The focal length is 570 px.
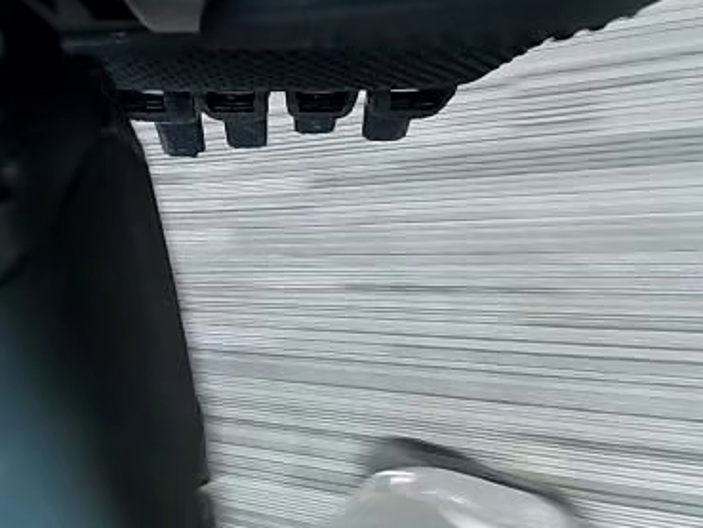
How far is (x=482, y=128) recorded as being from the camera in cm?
62.0

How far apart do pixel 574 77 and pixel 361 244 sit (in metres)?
0.269

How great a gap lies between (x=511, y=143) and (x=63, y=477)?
0.600 meters

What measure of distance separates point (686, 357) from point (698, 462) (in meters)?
0.085

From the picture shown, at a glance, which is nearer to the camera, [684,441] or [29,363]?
[29,363]

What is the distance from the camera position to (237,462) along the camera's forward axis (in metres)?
0.623

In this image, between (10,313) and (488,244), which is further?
(488,244)

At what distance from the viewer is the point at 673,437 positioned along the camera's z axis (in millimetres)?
508

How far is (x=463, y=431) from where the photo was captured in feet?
1.834

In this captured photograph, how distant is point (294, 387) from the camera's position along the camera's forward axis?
0.621 meters

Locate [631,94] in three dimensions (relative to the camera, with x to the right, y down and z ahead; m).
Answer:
(0.263, -0.161, 0.579)

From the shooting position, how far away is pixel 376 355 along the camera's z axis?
1.972 feet

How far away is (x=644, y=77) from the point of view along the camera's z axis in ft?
1.897

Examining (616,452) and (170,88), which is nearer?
(170,88)

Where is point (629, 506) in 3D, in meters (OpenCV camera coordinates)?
(0.230, 0.203, 0.508)

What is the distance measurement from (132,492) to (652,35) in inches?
25.87

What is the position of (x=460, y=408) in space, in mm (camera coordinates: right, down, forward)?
(102, 139, 564)

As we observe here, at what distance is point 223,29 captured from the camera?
0.059m

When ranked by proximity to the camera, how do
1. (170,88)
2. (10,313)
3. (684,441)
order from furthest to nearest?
(684,441), (170,88), (10,313)

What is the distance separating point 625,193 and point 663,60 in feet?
0.441

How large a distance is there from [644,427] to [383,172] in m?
0.345

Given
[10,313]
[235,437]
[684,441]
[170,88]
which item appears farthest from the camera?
[235,437]

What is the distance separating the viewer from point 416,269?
1.993ft
